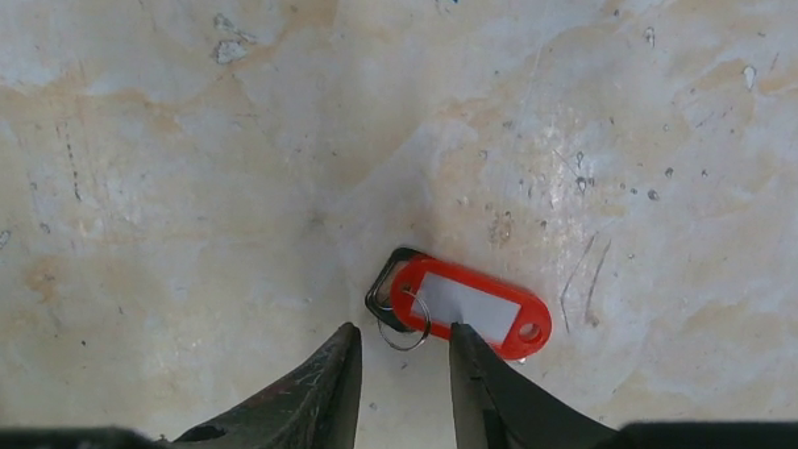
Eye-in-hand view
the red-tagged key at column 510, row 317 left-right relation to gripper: right
